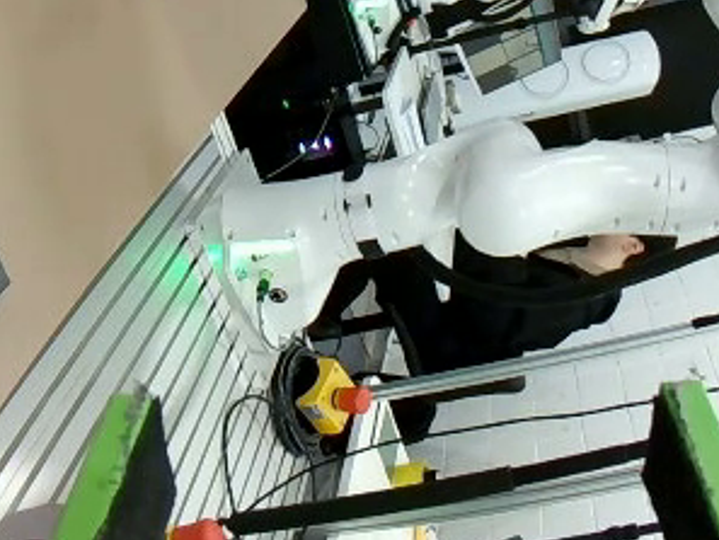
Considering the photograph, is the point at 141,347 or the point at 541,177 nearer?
the point at 141,347

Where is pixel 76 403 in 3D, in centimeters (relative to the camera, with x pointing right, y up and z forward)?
(-23.7, -11.5, 70.8)

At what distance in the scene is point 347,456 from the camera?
1188 millimetres

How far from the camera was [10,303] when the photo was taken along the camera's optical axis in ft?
1.385

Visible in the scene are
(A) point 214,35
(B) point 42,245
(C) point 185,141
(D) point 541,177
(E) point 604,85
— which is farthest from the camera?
(E) point 604,85

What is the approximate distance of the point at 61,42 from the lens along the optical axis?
511mm

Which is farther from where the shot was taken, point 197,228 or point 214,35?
point 197,228

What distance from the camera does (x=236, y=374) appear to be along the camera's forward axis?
3.302ft

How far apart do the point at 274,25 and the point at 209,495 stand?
51.3 centimetres

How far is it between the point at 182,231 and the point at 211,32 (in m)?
0.253

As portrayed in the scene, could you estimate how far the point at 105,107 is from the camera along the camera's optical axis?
0.555 meters

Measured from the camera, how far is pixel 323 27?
197.4 centimetres

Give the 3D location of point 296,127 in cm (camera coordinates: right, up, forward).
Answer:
(-18.8, 41.9, 256.3)

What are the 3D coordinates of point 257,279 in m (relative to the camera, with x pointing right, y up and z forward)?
(-0.120, -0.013, 1.032)

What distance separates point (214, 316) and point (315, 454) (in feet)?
0.971

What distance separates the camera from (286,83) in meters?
2.319

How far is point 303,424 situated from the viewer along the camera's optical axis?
1175mm

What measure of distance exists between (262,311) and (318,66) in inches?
44.64

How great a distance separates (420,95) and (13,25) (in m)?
2.091

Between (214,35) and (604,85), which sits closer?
(214,35)

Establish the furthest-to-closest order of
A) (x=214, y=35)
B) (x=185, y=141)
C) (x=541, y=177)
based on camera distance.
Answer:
(x=541, y=177) → (x=214, y=35) → (x=185, y=141)

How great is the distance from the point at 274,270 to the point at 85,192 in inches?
21.21

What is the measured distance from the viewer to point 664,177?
94.0 cm
